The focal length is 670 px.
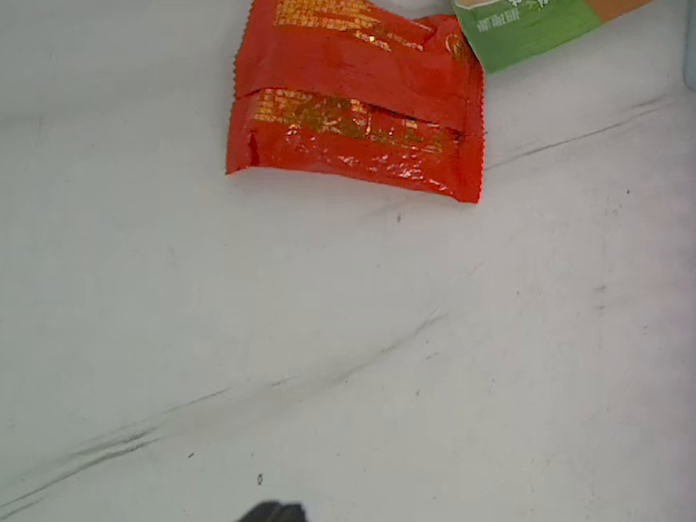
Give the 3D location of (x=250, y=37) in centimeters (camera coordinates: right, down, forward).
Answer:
(-3.6, -8.3, 28.7)

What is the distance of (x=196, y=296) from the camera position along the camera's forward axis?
28.6 cm

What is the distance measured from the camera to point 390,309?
0.288 metres

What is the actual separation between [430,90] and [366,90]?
0.027m

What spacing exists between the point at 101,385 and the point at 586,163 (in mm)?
200

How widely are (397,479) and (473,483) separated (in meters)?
0.029

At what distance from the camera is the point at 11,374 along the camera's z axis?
11.00 inches

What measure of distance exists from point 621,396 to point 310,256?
14.2 cm

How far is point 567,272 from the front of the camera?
294 mm

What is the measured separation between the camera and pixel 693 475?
0.284 metres

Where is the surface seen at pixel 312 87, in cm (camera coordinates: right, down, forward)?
(-1.2, -6.2, 27.4)

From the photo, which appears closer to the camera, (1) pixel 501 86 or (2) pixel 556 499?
(2) pixel 556 499

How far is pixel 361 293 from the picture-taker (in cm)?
28.9

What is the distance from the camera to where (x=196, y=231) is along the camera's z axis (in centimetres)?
28.9

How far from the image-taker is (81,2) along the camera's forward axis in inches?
11.74

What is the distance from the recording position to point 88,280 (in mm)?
284

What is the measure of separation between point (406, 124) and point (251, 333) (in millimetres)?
93

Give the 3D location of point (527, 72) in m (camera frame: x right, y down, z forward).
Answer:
(0.082, -0.082, 0.307)

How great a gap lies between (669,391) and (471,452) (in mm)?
92
